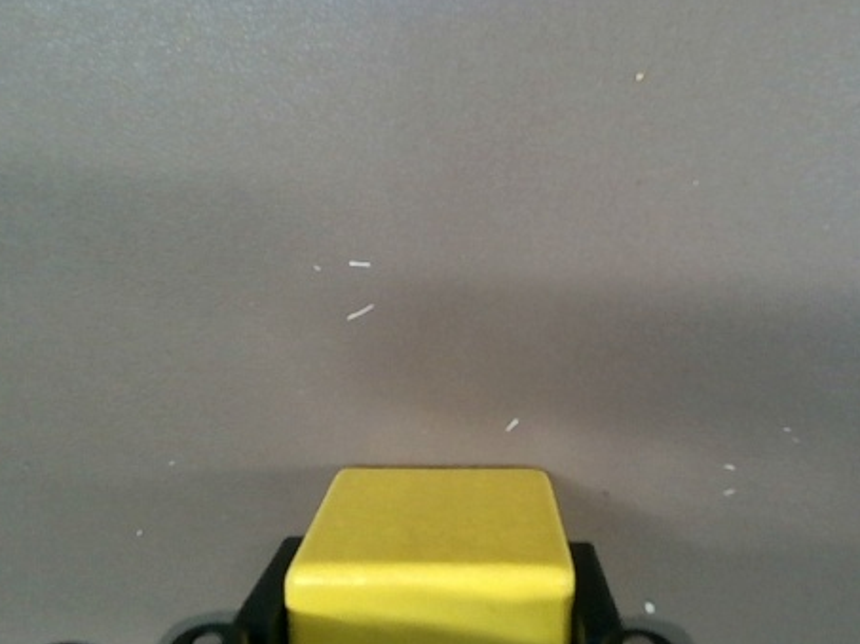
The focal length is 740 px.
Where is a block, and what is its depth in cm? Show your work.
Location: (433, 589)
Opposite edges: (289, 617), (570, 617)
Apparent span = 570 − 289 = 281 px
Physical span ≈ 5.0 cm
Depth = focal length × physical span / apparent span = 740 × 5.0 / 281 = 13.2 cm
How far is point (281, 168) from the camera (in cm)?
15.5
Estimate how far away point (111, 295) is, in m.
0.161
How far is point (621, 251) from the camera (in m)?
0.158
